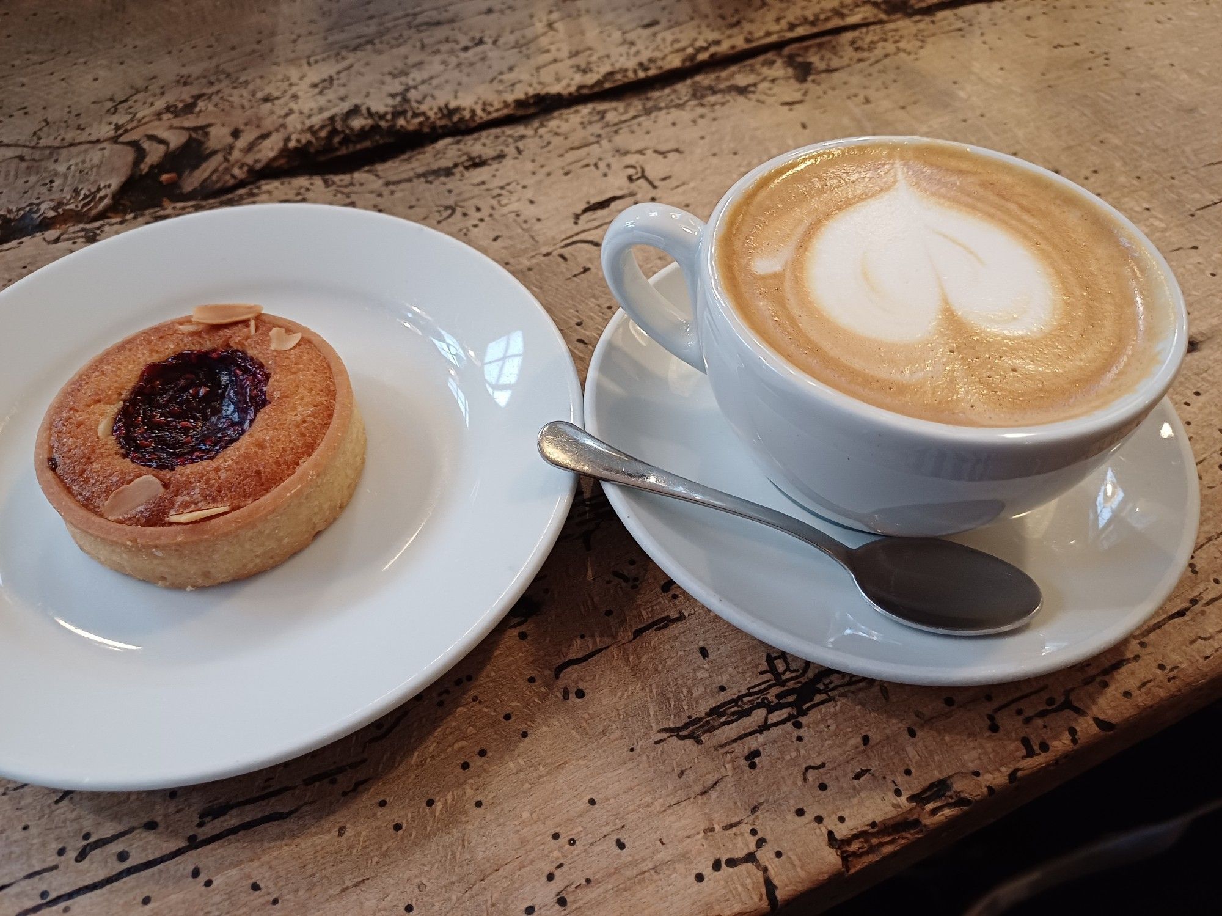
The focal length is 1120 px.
Q1. What's the biggest dimension of the spoon handle at <666, 484> in cm?
A1. 8.4 centimetres

Q2. What's the biggest dimension of the white saucer at <820, 604> in cm?
A2. 14.1 centimetres

Q3. I'm curious how wide the almond tart is. [cm]
A3. 7.3 centimetres

